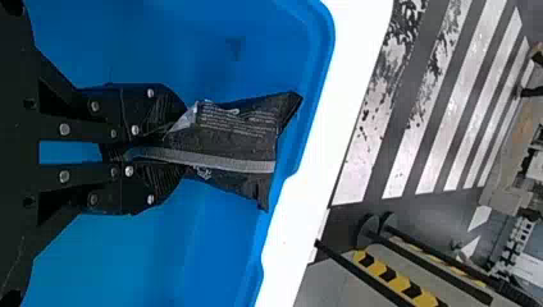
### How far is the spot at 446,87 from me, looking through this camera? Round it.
~2.5m

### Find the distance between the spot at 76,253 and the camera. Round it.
~0.2m

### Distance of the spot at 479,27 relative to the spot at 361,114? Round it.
~1.9m

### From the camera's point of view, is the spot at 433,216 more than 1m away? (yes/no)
yes

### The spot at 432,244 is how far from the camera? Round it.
~4.0m

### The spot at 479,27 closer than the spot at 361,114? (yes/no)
no

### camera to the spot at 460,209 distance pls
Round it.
~4.4m

